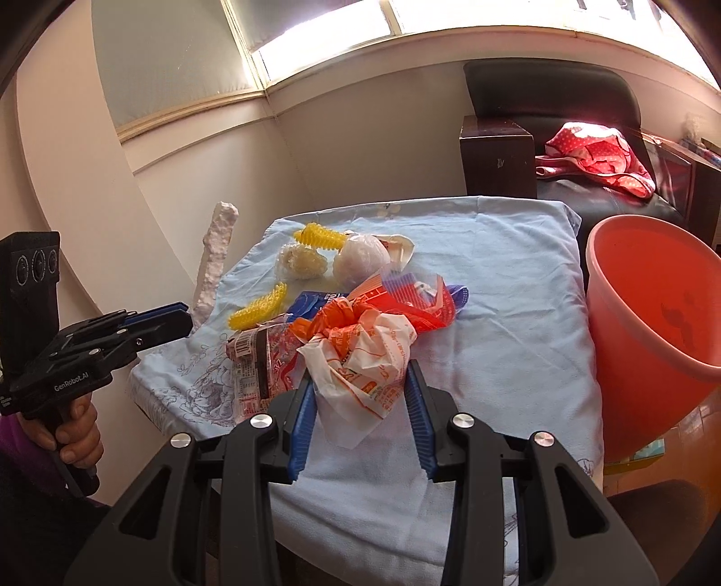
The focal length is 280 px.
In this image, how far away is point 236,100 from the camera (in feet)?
3.163

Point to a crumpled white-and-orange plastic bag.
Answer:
(361, 361)

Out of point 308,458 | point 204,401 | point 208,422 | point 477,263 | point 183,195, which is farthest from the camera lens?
point 183,195

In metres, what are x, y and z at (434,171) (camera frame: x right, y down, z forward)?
(0.365, -0.634, 1.266)

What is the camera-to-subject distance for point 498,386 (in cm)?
17.0

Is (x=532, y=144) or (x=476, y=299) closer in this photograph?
(x=476, y=299)

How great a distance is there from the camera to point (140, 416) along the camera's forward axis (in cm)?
47.4

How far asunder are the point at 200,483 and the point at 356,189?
1.557 metres

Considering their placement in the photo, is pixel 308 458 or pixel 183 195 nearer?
pixel 308 458

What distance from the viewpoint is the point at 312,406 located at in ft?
0.329

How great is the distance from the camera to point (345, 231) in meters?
0.448

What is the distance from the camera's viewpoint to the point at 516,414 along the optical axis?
0.148 metres

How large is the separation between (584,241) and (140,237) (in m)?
1.138

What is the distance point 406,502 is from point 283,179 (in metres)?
1.540

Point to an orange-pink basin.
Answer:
(645,316)

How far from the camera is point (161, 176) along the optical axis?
745mm

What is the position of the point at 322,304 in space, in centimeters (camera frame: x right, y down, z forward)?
(-3.7, 0.6, 26.3)

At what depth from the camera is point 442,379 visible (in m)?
0.192

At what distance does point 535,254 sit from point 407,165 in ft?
3.926
